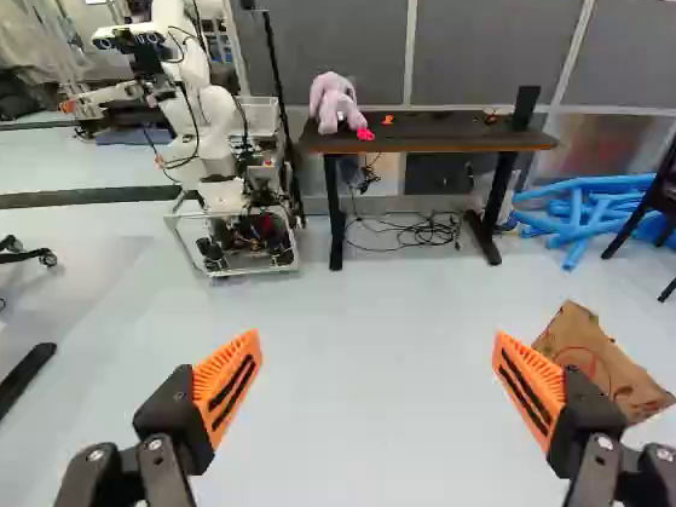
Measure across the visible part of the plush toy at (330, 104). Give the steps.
True span: about 21.2 cm
Endpoints: (310, 113), (354, 96)
Span in the image = sqrt((354 - 310)^2 + (113 - 96)^2) = 47 px
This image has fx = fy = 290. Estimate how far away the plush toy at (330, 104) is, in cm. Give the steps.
Depth = focal length * true span / span in the image = 290 * 21.2 / 47 = 130.8 cm
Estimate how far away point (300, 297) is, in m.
1.40
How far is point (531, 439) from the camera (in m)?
0.93
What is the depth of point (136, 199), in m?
2.13
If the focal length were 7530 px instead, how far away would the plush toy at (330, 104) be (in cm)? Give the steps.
Depth = focal length * true span / span in the image = 7530 * 21.2 / 47 = 3396.5 cm
